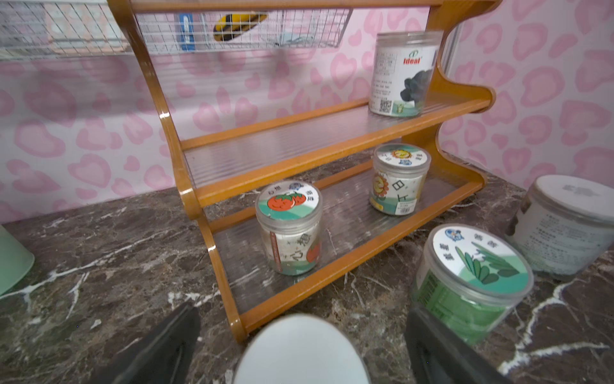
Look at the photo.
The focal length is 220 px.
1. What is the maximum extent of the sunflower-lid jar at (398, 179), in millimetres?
Approx. 116 mm
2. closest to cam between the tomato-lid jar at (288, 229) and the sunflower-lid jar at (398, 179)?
The tomato-lid jar
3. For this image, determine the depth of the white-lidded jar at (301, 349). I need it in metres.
Approx. 0.143 m
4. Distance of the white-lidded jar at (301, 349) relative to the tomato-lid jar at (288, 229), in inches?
Approx. 4.4 in
